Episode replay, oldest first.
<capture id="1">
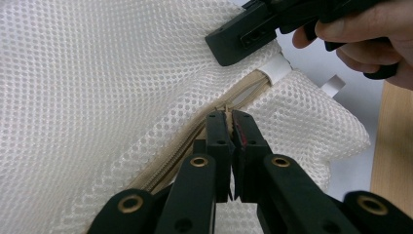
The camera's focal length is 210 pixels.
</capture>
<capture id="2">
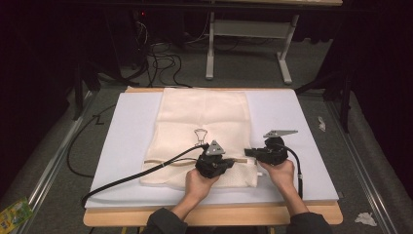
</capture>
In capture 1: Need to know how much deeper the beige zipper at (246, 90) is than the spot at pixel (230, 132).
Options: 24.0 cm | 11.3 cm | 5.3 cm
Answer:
5.3 cm
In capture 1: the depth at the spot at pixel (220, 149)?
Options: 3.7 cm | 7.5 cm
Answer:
7.5 cm
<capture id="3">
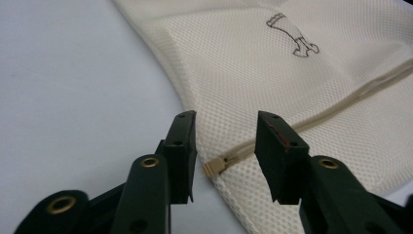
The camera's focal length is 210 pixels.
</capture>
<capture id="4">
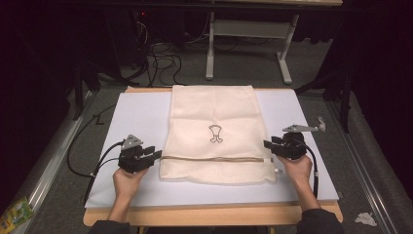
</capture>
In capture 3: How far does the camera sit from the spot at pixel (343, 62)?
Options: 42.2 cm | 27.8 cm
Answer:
27.8 cm
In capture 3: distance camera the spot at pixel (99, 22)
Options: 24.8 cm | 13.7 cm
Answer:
24.8 cm
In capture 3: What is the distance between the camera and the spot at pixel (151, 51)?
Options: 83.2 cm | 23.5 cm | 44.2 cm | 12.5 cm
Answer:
23.5 cm
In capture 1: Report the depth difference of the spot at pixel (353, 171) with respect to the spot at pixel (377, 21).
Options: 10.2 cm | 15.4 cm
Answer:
10.2 cm
